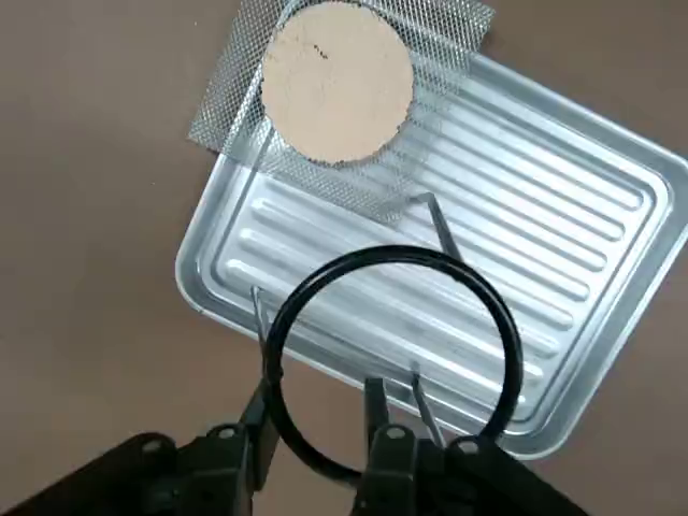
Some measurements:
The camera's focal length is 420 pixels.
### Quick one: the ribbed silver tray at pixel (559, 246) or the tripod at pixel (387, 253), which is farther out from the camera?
The ribbed silver tray

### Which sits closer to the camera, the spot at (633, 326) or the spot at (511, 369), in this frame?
The spot at (511, 369)

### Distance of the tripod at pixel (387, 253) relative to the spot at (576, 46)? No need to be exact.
190 millimetres

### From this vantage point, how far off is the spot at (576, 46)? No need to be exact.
233 millimetres

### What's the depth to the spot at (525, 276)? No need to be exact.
249 millimetres

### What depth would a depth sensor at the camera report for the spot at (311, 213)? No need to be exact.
248 millimetres

